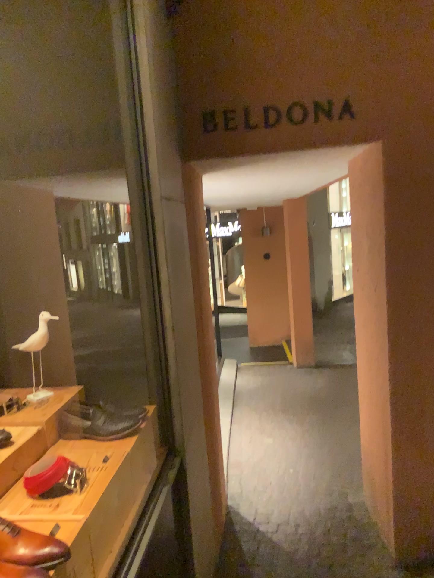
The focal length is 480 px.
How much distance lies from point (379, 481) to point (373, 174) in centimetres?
168

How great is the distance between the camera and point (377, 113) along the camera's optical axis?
7.18ft

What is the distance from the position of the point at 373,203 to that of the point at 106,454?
5.95 feet

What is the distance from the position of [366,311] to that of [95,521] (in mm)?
1967

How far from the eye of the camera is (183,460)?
1976mm

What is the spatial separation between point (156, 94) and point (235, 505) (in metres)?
2.53

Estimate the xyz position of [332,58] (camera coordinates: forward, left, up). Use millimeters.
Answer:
(2176, -526, 1015)

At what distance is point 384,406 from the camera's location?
2.42 metres

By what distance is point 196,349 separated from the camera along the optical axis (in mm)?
2236

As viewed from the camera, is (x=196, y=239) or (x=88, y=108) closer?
(x=88, y=108)

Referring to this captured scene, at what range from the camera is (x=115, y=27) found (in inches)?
67.7

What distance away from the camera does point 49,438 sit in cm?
155

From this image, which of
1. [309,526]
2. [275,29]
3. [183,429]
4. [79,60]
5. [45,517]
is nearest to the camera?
[45,517]

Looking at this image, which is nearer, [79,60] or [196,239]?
[79,60]

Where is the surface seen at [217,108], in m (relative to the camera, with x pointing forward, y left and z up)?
(2.23, 0.00, 0.81)

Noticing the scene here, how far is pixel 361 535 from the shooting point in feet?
8.87

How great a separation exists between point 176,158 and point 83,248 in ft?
2.10

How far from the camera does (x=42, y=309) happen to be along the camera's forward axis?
1877 millimetres

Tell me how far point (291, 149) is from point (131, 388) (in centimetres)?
132

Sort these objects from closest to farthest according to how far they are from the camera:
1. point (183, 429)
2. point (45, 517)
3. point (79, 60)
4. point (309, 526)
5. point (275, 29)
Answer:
1. point (45, 517)
2. point (79, 60)
3. point (183, 429)
4. point (275, 29)
5. point (309, 526)

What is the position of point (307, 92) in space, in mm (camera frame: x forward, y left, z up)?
(2199, -418, 870)

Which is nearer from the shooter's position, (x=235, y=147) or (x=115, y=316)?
(x=115, y=316)

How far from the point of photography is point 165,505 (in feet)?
5.75
